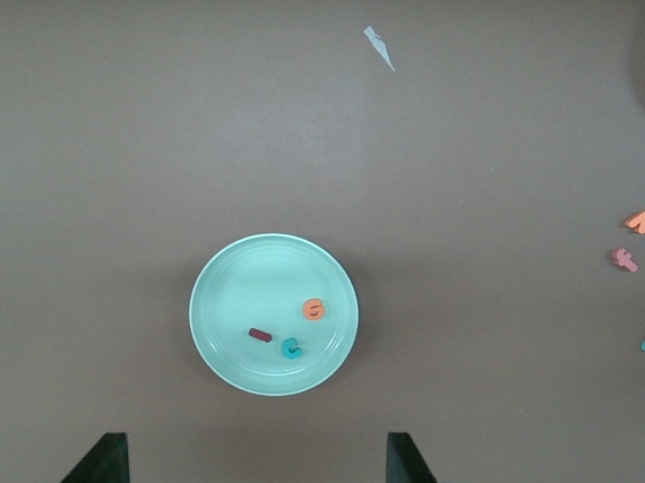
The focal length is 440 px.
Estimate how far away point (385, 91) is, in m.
0.49
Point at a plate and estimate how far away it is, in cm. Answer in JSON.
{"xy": [256, 285], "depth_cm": 52.7}
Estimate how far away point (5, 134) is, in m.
0.51
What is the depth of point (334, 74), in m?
0.48
